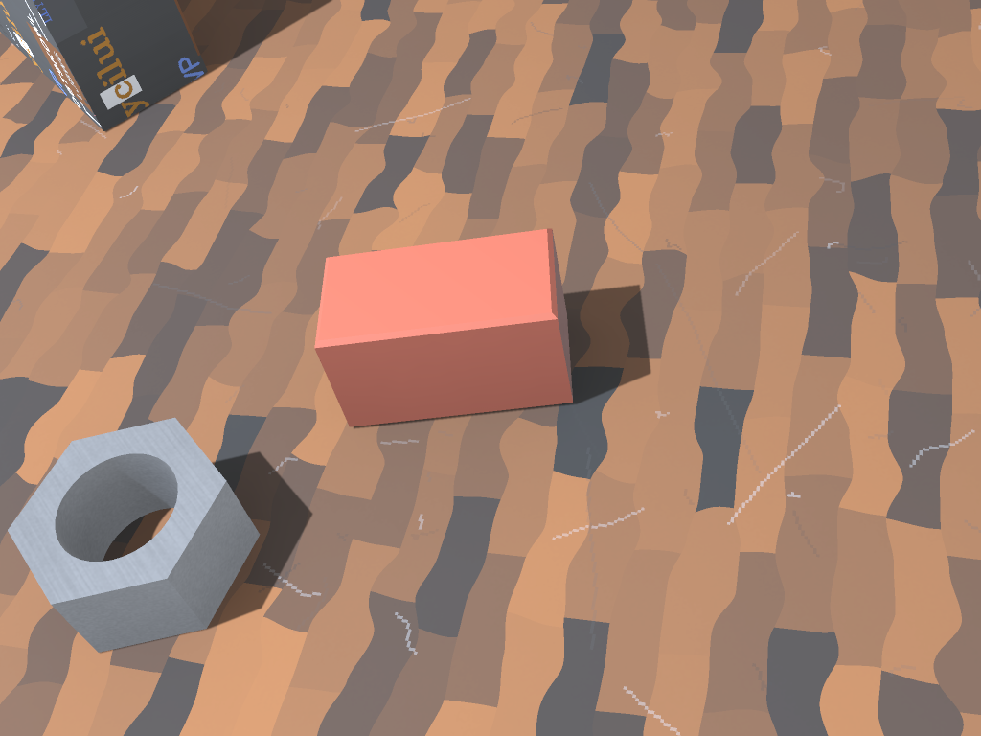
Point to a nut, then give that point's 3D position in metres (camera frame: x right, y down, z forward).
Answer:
(106, 504), at (-0.080, 0.029, 0.232)

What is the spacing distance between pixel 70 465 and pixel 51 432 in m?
0.039

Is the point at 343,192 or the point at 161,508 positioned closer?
the point at 161,508

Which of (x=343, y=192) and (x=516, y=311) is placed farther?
(x=343, y=192)

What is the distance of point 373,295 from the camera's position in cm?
23.0

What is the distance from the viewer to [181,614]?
21.4 centimetres

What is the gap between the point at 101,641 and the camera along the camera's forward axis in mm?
217

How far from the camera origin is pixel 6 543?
24.1cm

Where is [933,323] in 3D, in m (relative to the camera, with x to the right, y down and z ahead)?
(0.095, -0.010, 0.237)

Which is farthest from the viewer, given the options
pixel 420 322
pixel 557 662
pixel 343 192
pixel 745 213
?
pixel 343 192

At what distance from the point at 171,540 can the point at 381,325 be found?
0.058 meters

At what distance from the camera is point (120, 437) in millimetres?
228

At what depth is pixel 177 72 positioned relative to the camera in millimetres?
340

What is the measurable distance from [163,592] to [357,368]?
0.058 m

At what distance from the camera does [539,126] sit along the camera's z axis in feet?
0.992

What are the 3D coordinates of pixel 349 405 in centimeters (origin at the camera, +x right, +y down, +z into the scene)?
(-3.0, 0.8, 23.9)

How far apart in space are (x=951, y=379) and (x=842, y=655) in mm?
67

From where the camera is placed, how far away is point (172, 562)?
20.6 cm
